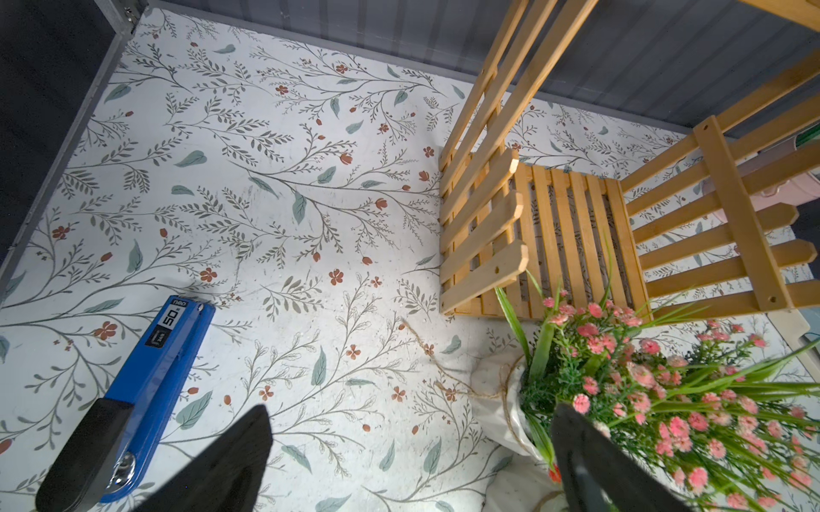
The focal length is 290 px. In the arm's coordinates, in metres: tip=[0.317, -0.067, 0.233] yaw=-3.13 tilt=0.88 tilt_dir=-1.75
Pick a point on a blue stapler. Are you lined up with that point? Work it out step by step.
Blue stapler: pixel (151, 376)
Spot straight below the gripper: (362, 394)
Gap right in the picture ≈ -0.168 m
Gap up in the picture ≈ 0.015 m
Picture right, in the arm's axes = (cos(yaw), sin(yaw)) = (cos(-3.13), sin(-3.13)) = (-1.000, -0.012)
Picture up, in the arm's axes = (-sin(yaw), cos(yaw)) = (0.012, -1.000)
Move = gap right * picture right + gap up * picture up = -0.168 * (-1.000, -0.012) + 0.015 * (0.012, -1.000) = (0.168, -0.013) m
Target = tip + move = (0.317, -0.067) + (0.168, -0.013) = (0.485, -0.080) m
Distance to move = sqrt(0.168^2 + (-0.013)^2) = 0.169 m
Lined up (within 0.02 m)? 0.169 >= 0.02, so no
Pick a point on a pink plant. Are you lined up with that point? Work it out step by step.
Pink plant: pixel (642, 389)
Spot straight below the gripper: (362, 394)
Gap right in the picture ≈ 0.169 m
Gap up in the picture ≈ 0.004 m
Picture right, in the arm's axes = (cos(yaw), sin(yaw)) = (cos(-3.13), sin(-3.13)) = (-1.000, -0.012)
Picture up, in the arm's axes = (-sin(yaw), cos(yaw)) = (0.012, -1.000)
Move = gap right * picture right + gap up * picture up = 0.169 * (-1.000, -0.012) + 0.004 * (0.012, -1.000) = (-0.169, -0.006) m
Target = tip + move = (0.317, -0.067) + (-0.169, -0.006) = (0.148, -0.073) m
Distance to move = sqrt((-0.169)^2 + (-0.006)^2) = 0.169 m
Lined up (within 0.02 m)? 0.169 >= 0.02, so no
